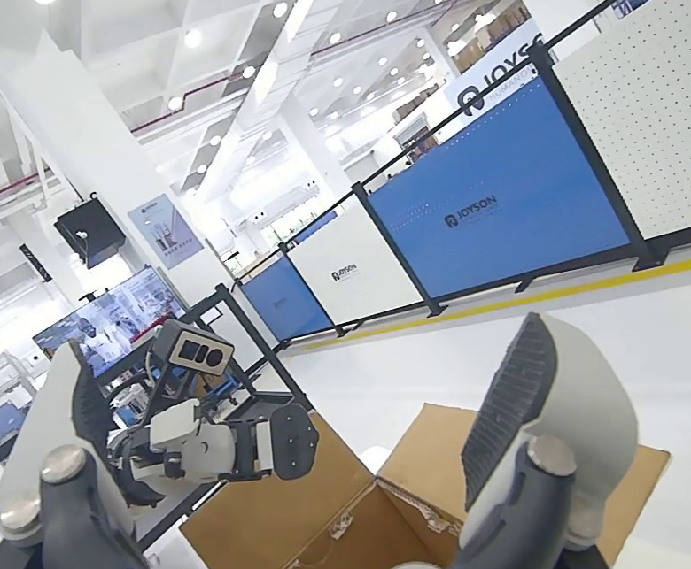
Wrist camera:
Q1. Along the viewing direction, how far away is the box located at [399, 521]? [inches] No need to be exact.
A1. It's roughly 22 inches from the lens.

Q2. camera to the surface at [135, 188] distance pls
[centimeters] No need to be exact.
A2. Roughly 336 centimeters from the viewpoint.

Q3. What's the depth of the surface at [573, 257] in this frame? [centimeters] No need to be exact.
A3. It's about 240 centimeters away.

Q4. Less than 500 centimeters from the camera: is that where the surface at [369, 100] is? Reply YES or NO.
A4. NO

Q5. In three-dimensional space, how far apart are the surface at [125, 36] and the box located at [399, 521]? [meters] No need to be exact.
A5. The distance is about 5.52 meters.

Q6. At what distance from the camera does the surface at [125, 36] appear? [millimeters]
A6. Approximately 4457 millimeters.

